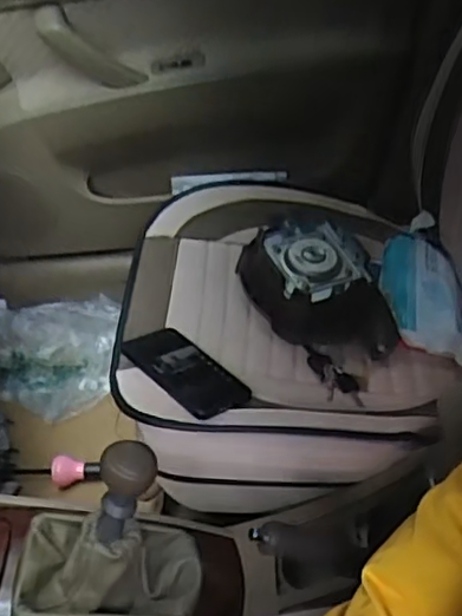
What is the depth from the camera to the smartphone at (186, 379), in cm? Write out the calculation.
Opposite edges: (143, 335), (232, 409)
Physical span parallel to the image plane ~ 13.5 cm
Span in the image = sqrt((232 - 143)**2 + (409 - 335)**2) = 116 px
Focal length ~ 720 px
Depth = focal length * physical span / span in the image = 720 * 13.5 / 116 = 83.8 cm
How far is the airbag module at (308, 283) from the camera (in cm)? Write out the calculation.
Opposite edges: (244, 247), (397, 344)
Physical span parallel to the image plane ~ 24.2 cm
Span in the image = sqrt((397 - 244)**2 + (344 - 247)**2) = 181 px
Depth = focal length * physical span / span in the image = 720 * 24.2 / 181 = 96.3 cm
